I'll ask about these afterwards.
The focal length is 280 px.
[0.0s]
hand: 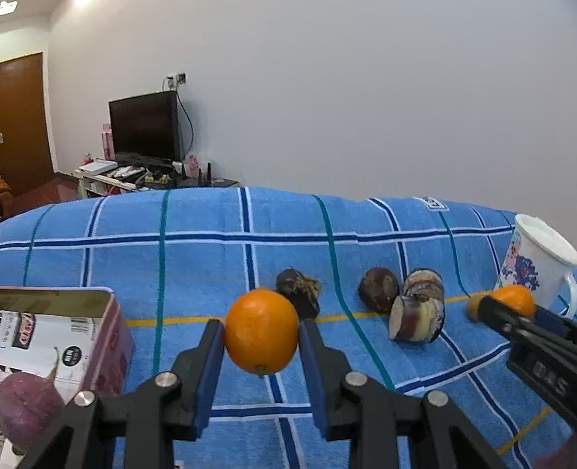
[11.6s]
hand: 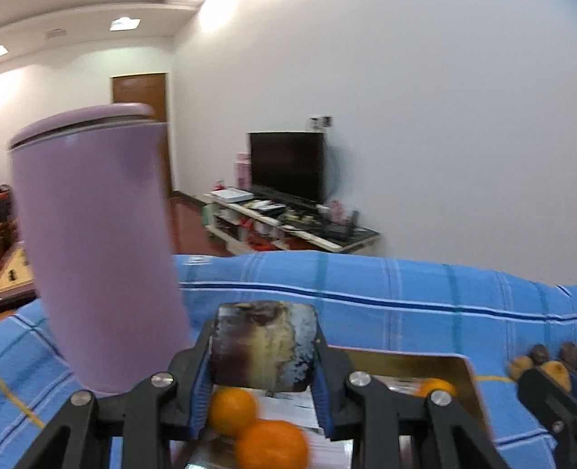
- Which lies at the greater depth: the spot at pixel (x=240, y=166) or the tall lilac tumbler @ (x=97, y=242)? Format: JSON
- {"value": "spot at pixel (x=240, y=166)"}
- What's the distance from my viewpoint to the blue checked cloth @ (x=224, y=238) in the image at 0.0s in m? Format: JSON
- {"value_m": 0.244}
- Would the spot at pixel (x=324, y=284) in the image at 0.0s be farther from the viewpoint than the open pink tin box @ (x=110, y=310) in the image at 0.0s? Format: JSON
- {"value": true}
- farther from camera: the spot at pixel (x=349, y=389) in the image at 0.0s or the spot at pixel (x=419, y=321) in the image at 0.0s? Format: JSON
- {"value": "spot at pixel (x=419, y=321) in the image at 0.0s"}
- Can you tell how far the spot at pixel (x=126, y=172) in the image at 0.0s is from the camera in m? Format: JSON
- {"value_m": 1.617}
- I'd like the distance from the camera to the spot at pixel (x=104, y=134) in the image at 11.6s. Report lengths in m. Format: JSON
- {"value_m": 0.128}
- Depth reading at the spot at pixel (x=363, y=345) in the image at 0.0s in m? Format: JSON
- {"value_m": 0.193}
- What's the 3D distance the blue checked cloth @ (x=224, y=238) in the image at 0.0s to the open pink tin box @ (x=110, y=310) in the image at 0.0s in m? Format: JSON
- {"value_m": 0.122}
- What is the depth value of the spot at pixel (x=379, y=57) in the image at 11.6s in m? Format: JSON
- {"value_m": 1.259}
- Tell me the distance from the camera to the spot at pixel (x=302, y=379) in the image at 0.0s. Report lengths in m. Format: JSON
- {"value_m": 0.164}
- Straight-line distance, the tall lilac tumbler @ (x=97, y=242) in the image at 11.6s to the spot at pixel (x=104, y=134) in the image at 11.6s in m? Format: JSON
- {"value_m": 0.068}
